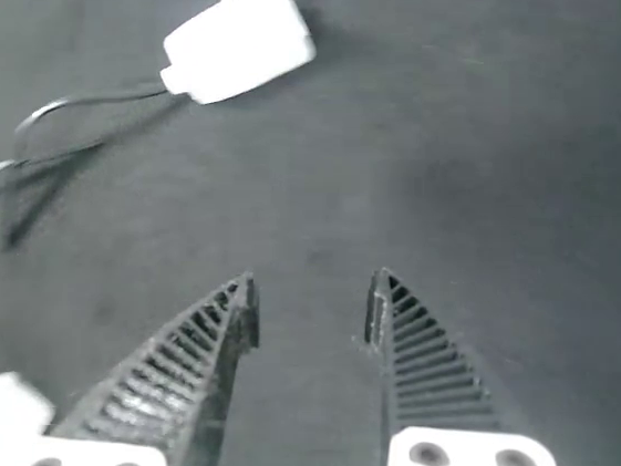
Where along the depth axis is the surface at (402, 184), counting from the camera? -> 0.194 m
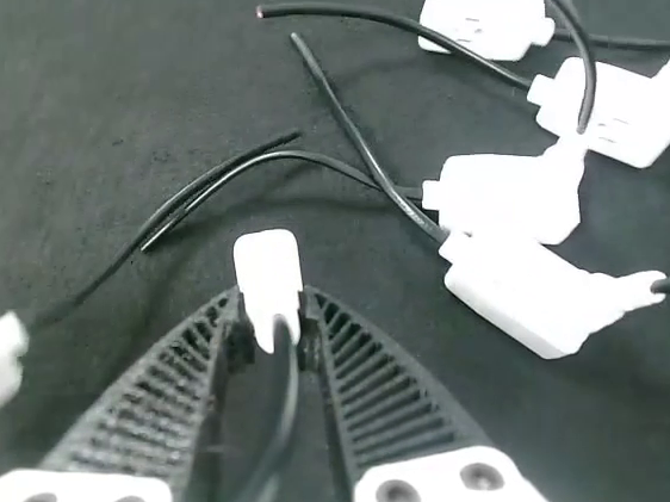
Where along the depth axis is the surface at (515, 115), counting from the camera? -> 0.238 m
